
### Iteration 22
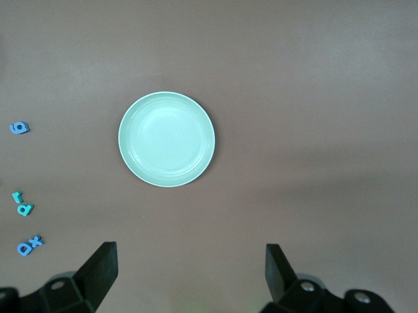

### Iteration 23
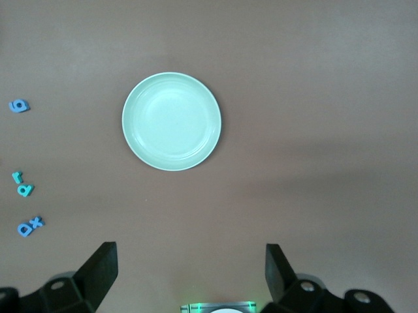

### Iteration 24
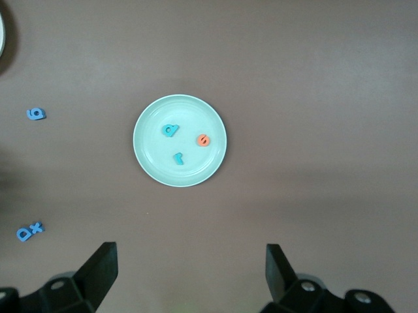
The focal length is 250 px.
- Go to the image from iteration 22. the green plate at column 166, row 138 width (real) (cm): 19.9
